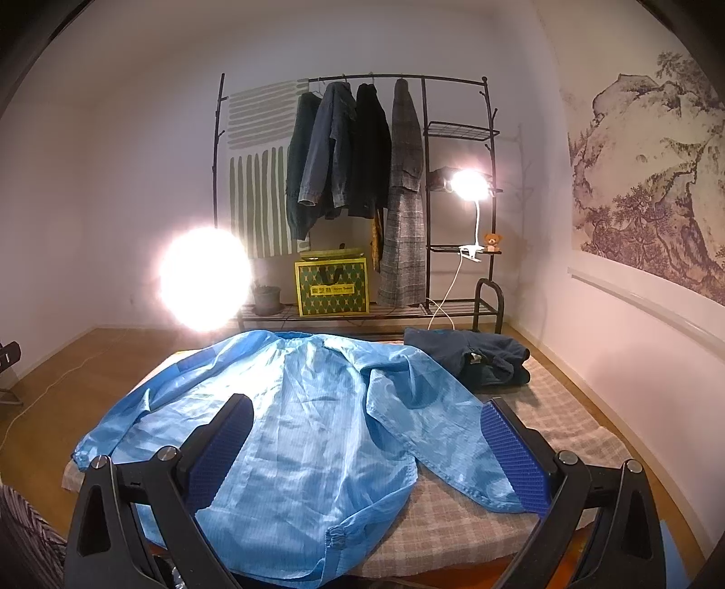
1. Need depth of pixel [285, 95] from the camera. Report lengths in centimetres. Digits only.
104.3
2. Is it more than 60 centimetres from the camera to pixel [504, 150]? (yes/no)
Yes.
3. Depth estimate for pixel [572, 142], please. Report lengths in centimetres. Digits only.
87.2
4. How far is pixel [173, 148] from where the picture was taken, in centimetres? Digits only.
142.6
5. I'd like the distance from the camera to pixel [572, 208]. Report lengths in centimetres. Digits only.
101.4
